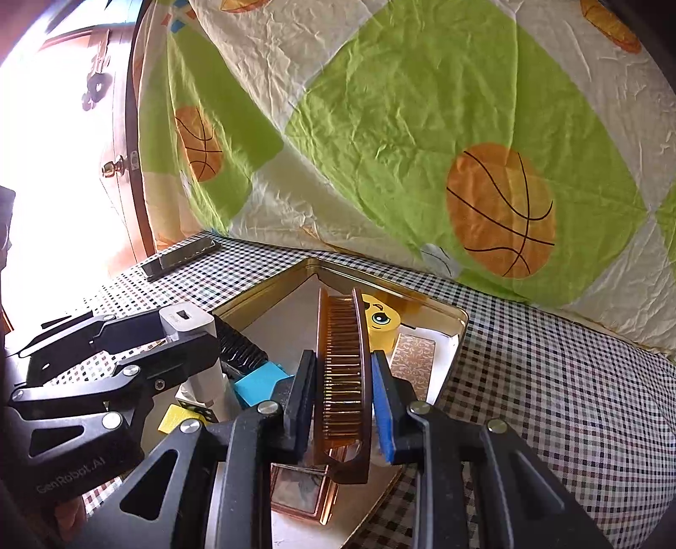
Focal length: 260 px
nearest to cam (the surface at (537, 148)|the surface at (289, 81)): the surface at (537, 148)
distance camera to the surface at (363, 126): 27.0 centimetres
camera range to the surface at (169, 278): 35.5 centimetres
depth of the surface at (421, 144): 25.5 centimetres
